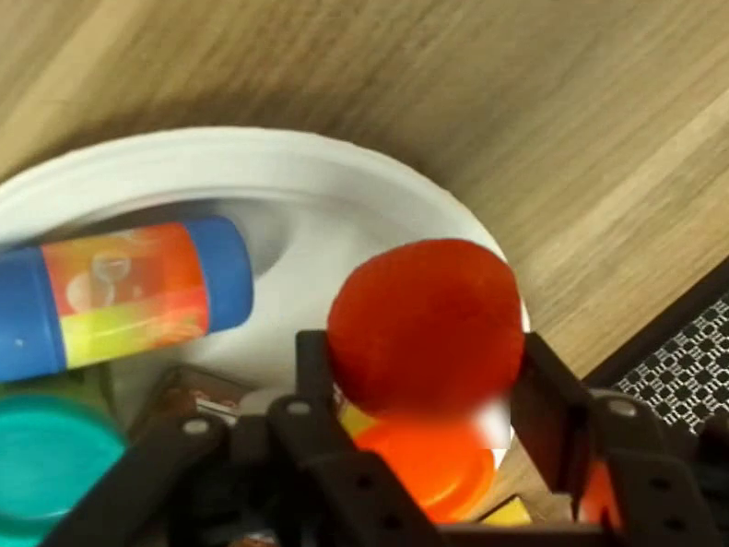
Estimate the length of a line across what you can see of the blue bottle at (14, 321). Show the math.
True size ~ 3.2 cm
Endpoints: (2, 254), (25, 379)
Size in pixels = sqrt((25 - 2)**2 + (379 - 254)**2) = 127 px
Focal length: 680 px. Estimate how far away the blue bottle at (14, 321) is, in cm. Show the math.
Depth = focal length * true size / size in pixels = 680 * 3.2 / 127 = 17.1 cm
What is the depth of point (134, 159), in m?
0.167
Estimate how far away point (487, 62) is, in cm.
19.4
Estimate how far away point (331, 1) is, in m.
0.177
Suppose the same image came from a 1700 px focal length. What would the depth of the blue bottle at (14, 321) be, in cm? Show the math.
Depth = focal length * true size / size in pixels = 1700 * 3.2 / 127 = 42.8 cm
